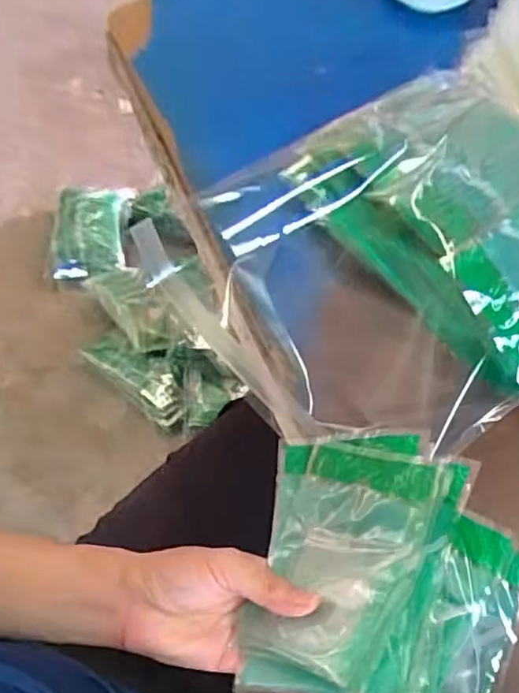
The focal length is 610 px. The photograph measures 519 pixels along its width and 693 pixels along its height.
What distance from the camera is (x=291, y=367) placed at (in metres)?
0.478

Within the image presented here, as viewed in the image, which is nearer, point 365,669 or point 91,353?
point 365,669

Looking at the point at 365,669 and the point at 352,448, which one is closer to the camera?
the point at 365,669

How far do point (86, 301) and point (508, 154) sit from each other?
123.0cm

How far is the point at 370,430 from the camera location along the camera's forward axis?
417 millimetres

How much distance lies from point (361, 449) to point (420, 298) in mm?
141

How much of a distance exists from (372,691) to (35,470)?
111.6cm

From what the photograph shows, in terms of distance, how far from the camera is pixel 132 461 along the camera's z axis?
1262mm

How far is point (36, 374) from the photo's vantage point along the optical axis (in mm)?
1502

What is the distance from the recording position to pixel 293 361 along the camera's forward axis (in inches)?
18.89

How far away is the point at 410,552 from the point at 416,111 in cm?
33.7

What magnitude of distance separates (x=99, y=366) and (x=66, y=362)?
4.44 inches

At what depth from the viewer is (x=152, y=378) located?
1.328 m

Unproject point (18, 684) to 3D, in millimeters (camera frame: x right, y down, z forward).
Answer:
(-150, 212, 374)

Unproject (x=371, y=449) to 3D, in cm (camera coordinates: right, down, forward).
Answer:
(7.3, 6.8, 38.9)

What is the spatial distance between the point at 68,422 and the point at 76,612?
1039 mm

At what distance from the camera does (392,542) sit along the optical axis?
331 mm

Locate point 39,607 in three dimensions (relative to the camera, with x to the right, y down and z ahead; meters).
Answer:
(-0.136, 0.165, 0.384)

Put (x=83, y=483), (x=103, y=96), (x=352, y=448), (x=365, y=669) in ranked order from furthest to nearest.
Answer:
(x=103, y=96)
(x=83, y=483)
(x=352, y=448)
(x=365, y=669)

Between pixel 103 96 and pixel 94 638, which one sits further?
pixel 103 96

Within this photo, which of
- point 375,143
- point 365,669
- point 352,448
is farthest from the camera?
point 375,143

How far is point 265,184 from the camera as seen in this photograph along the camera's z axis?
550mm

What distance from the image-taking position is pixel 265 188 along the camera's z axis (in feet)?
1.813
